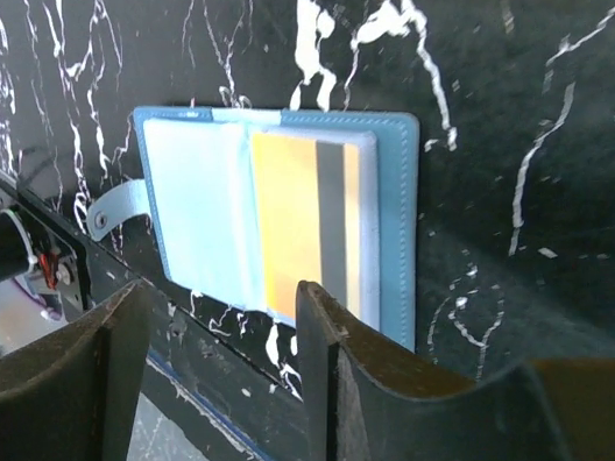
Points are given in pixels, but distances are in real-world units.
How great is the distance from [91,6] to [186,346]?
22.1cm

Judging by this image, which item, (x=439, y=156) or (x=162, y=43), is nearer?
(x=439, y=156)

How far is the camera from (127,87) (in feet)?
0.906

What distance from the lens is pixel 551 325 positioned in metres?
0.171

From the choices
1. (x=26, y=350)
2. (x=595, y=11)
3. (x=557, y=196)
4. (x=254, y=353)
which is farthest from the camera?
(x=254, y=353)

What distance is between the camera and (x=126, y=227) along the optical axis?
334 millimetres

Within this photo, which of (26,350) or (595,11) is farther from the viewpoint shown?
(595,11)

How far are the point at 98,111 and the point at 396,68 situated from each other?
0.688 feet

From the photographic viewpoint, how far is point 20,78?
36.4 cm

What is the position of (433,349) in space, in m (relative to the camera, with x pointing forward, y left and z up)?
(0.204, -0.048, -0.047)

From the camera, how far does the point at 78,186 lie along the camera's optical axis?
0.361 meters

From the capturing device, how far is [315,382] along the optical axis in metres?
0.109

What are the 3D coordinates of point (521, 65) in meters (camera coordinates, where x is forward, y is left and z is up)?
(0.150, -0.060, 0.047)

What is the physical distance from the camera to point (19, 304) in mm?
574

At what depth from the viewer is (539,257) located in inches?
6.53

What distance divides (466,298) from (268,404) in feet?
0.512

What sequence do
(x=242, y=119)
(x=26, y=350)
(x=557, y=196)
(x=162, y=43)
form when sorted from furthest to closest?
(x=162, y=43), (x=242, y=119), (x=557, y=196), (x=26, y=350)

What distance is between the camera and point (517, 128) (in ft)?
0.514

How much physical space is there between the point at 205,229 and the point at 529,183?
150mm

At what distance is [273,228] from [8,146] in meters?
0.337

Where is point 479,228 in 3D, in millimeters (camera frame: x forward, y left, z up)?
(175, -56, 1)

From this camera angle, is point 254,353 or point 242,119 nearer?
point 242,119

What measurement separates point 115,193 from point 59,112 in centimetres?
10.7
